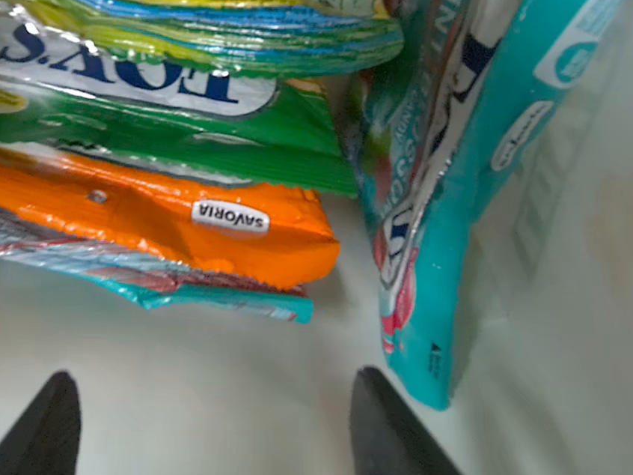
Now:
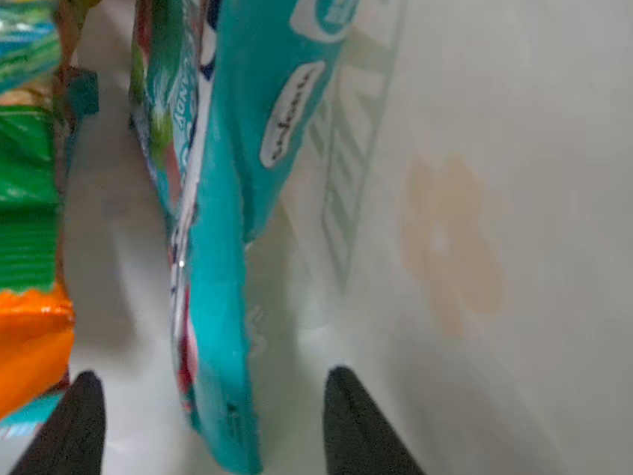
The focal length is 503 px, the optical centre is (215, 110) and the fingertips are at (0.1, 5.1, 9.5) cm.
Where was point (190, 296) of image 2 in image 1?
[417, 256]
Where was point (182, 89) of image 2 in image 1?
[406, 113]
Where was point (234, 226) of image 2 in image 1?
[465, 206]
